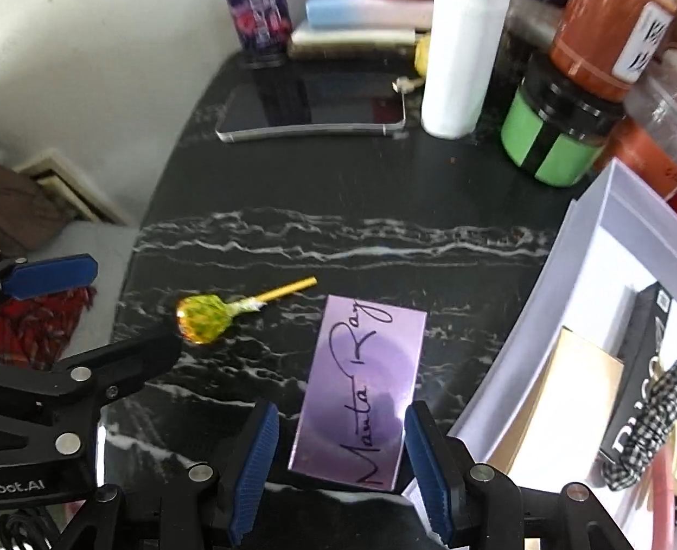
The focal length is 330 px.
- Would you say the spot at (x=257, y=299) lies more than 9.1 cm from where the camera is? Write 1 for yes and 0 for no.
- 1
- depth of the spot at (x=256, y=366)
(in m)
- Estimated at 0.171 m.
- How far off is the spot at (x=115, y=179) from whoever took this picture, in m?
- That's 0.561 m.
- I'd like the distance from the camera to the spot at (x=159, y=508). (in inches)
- 2.3 in from the camera.
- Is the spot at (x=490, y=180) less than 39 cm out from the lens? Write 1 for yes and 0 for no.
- 1
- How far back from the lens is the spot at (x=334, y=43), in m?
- Roughly 0.253 m.
